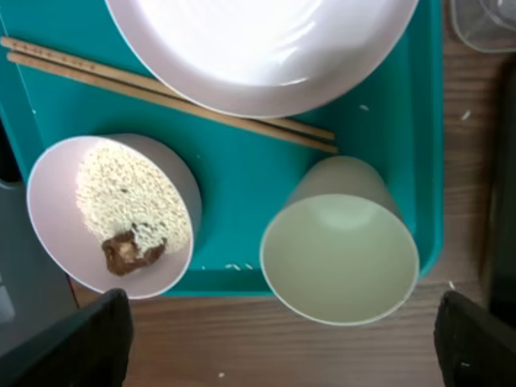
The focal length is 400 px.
Give the horizontal offset in the image from the fingertips to the rice. Report lengths in millimeters. 111 mm to the left
what correction lines the end effector up with the teal tray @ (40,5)? horizontal and vertical
Report lengths in millimeters. 164 mm to the left / 58 mm up
Under 100 mm from my fingertips to the pink bowl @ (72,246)? nope
What's the forward offset of the rice from the fingertips along the tool axis, in millimeters? roughly 181 mm
